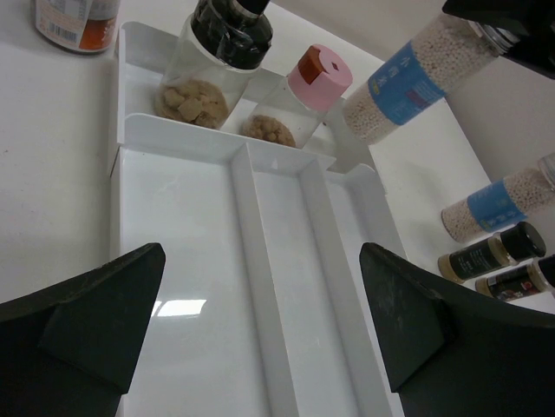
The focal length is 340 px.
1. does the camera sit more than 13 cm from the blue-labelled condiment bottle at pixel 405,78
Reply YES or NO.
YES
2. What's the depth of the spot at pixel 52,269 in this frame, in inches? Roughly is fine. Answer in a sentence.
Looking through the camera, the spot at pixel 52,269 is about 8 in away.
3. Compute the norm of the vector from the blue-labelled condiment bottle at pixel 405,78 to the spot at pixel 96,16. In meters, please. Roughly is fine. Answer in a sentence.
Measured point to point, the blue-labelled condiment bottle at pixel 405,78 and the spot at pixel 96,16 are 0.26 m apart.
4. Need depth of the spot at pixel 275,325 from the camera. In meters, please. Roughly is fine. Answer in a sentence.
The spot at pixel 275,325 is at a depth of 0.23 m.
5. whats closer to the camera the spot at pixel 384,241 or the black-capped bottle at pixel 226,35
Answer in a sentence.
Checking the spot at pixel 384,241 against the black-capped bottle at pixel 226,35, the one with less depth is the black-capped bottle at pixel 226,35.
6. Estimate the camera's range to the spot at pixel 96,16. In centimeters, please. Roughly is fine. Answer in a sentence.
From the lens, the spot at pixel 96,16 is about 26 cm away.
